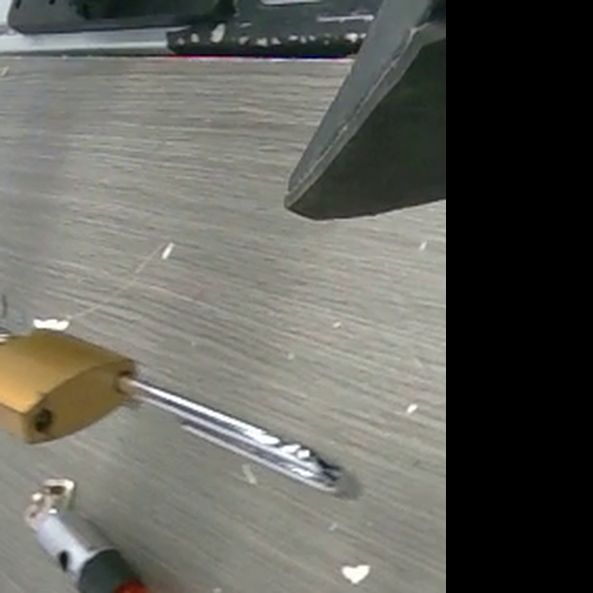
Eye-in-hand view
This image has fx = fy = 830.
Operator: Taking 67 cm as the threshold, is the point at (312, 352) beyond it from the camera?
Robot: Nope
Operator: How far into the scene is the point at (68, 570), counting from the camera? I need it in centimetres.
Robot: About 35.9 cm from the camera.
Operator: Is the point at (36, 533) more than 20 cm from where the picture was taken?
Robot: Yep
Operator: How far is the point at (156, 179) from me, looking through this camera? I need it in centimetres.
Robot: It's about 43.0 cm away.
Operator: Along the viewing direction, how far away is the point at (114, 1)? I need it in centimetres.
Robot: Estimated at 47.5 cm.
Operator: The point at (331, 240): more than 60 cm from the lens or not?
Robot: Nope
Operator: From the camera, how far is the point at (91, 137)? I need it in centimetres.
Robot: Estimated at 47.9 cm.
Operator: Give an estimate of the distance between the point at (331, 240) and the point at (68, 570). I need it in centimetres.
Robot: Close to 18.5 cm.
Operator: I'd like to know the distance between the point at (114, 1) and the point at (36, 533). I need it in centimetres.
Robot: It's about 28.7 cm.
